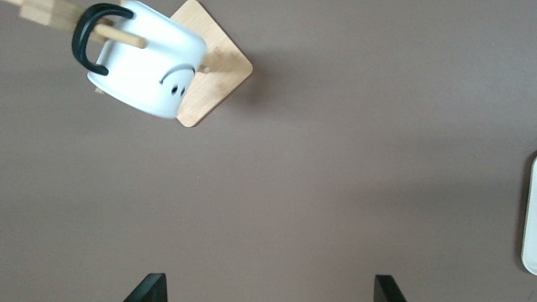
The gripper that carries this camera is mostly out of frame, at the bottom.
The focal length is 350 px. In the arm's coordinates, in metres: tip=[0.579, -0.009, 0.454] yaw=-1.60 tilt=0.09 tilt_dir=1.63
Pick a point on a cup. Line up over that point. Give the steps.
Cup: at (150, 66)
Going straight down, the gripper lands at: (311, 171)
Error right in the image: about -0.135 m
Error up in the image: about 0.135 m
Image right, in the arm's axes = (cos(yaw), sin(yaw)) = (cos(-1.60), sin(-1.60)) = (-0.029, -1.000)
Image up, in the arm's axes = (-sin(yaw), cos(yaw)) = (1.000, -0.029)
Move = error right * image right + error up * image up = -0.135 * (-0.029, -1.000) + 0.135 * (1.000, -0.029) = (0.139, 0.131) m
Goal = tip + move = (0.579, -0.009) + (0.139, 0.131) = (0.718, 0.122) m
Distance to move = sqrt(0.139^2 + 0.131^2) = 0.191 m
Already lined up (within 0.02 m)? 0.191 >= 0.02, so no
